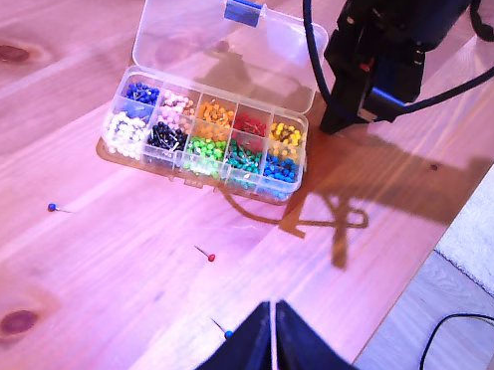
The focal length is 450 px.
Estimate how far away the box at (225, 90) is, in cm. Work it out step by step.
Real span ≈ 12.7 cm
Edge pixels: (133, 66), (305, 112)
Apparent span = √((305 − 133)² + (112 − 66)²) = 178 px
Distance from the camera = focal length × real span / apparent span = 450 × 12.7 / 178 = 32.1 cm
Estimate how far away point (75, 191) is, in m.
0.262
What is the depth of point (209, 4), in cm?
31.8
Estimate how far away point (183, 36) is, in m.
0.350
